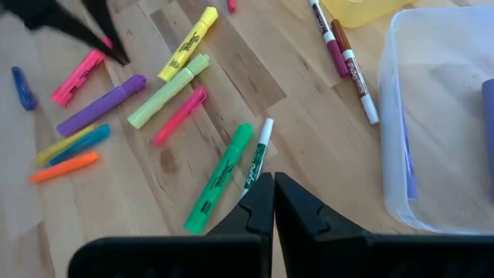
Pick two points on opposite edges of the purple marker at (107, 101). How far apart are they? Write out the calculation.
True span ≈ 12.1 cm
Edges: (60, 133), (145, 77)
Span in pixels = √((145 − 60)² + (133 − 77)²) = 102 px
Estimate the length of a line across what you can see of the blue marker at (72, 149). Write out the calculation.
True span ≈ 9.0 cm
Edges: (46, 165), (109, 128)
Span in pixels = √((109 − 46)² + (165 − 128)²) = 73 px
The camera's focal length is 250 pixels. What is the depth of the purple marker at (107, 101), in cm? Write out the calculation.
Distance = focal length × true span ÷ span in pixels = 250 × 12.1 ÷ 102 = 29.7 cm
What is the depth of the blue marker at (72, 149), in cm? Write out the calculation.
Distance = focal length × true span ÷ span in pixels = 250 × 9.0 ÷ 73 = 30.8 cm
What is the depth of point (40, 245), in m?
0.269
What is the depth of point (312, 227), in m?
0.061
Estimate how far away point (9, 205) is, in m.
0.292
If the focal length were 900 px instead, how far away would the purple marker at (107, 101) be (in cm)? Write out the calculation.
Distance = focal length × true span ÷ span in pixels = 900 × 12.1 ÷ 102 = 106.8 cm
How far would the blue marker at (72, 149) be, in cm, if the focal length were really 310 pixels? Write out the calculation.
Distance = focal length × true span ÷ span in pixels = 310 × 9.0 ÷ 73 = 38.2 cm
